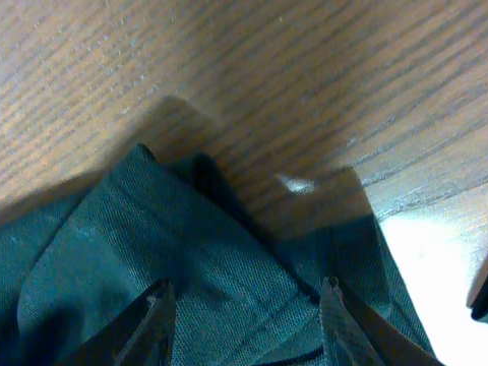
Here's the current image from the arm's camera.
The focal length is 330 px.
1. Please find the distance between the cloth at (28, 291) and the gripper's fingertips. [centimeters] Return JSON.
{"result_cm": 10.8}
